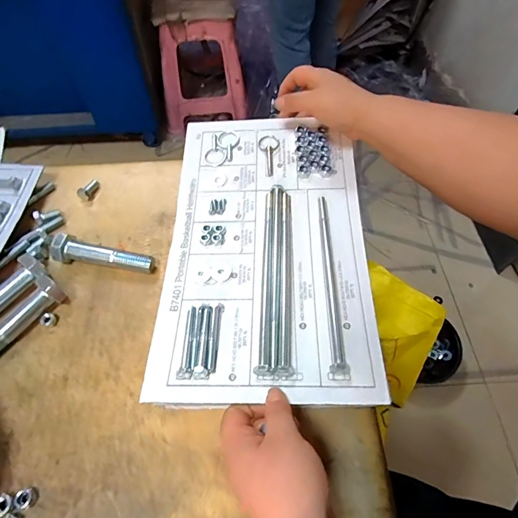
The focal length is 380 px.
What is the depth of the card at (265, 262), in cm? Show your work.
Edges: (261, 118), (261, 403)
Actual size ≈ 33.1 cm
Size in the image = 403 - 118 = 285 px
Depth = focal length × actual size / size in the image = 380 × 33.1 / 285 = 44.1 cm
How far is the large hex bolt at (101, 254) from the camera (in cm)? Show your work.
Edges: (49, 244), (152, 271)
Actual size ≈ 13.2 cm
Size in the image = √((152 - 49)² + (271 - 244)²) = 106 px
Depth = focal length × actual size / size in the image = 380 × 13.2 / 106 = 47.3 cm
